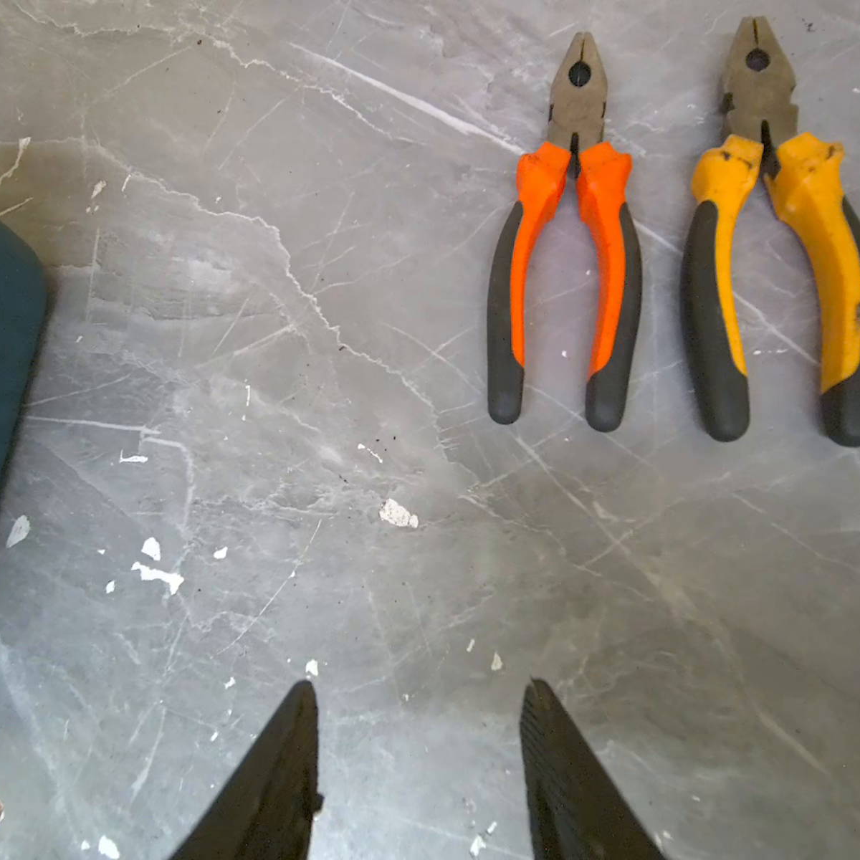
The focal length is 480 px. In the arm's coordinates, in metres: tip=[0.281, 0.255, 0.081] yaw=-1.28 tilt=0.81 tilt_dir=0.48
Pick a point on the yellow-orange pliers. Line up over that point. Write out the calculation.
Yellow-orange pliers: pixel (765, 147)
Spot straight below the gripper: (453, 666)
Gap right in the image: about 0.124 m
Gap up in the image: about 0.175 m
Image right, in the arm's axes = (cos(yaw), sin(yaw)) = (cos(-1.28), sin(-1.28)) = (0.287, -0.958)
Image up, in the arm's axes = (-sin(yaw), cos(yaw)) = (0.958, 0.287)
Move = gap right * image right + gap up * image up = 0.124 * (0.287, -0.958) + 0.175 * (0.958, 0.287) = (0.203, -0.069) m
Goal = tip + move = (0.281, 0.255) + (0.203, -0.069) = (0.484, 0.186) m
Length of the move = sqrt(0.203^2 + (-0.069)^2) = 0.214 m
Already lined up (within 0.02 m)? 0.214 >= 0.02, so no
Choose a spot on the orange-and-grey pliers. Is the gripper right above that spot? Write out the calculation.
Orange-and-grey pliers: pixel (578, 153)
Spot straight below the gripper: (453, 666)
Gap right in the image: about 0.056 m
Gap up in the image: about 0.179 m
Image right, in the arm's axes = (cos(yaw), sin(yaw)) = (cos(-1.28), sin(-1.28)) = (0.287, -0.958)
Image up, in the arm's axes = (-sin(yaw), cos(yaw)) = (0.958, 0.287)
Move = gap right * image right + gap up * image up = 0.056 * (0.287, -0.958) + 0.179 * (0.958, 0.287) = (0.188, -0.002) m
Goal = tip + move = (0.281, 0.255) + (0.188, -0.002) = (0.469, 0.253) m
Length of the move = sqrt(0.188^2 + (-0.002)^2) = 0.188 m
Lined up (within 0.02 m)? 0.188 >= 0.02, so no
